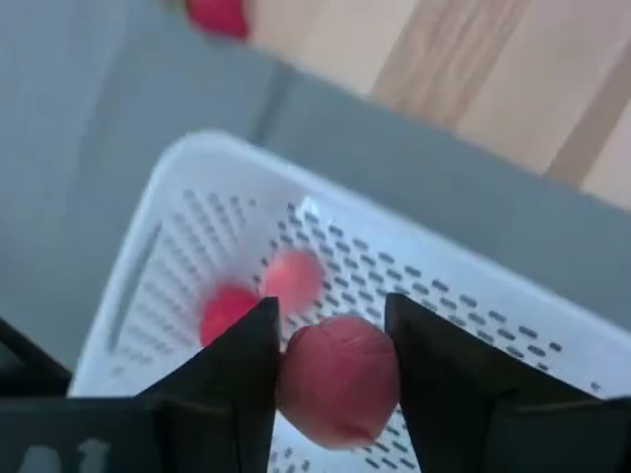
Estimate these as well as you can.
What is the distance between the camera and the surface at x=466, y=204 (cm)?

20.6

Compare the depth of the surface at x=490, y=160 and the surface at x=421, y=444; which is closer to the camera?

surface at x=421, y=444

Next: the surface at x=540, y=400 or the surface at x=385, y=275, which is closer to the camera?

surface at x=540, y=400

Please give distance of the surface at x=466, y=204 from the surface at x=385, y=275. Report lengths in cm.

5.1

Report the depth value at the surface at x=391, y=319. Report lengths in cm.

10.2

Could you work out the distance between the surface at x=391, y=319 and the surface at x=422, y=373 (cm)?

2.0

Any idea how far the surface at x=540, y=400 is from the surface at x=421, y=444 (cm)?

3.5

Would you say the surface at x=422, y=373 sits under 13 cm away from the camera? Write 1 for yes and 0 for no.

1

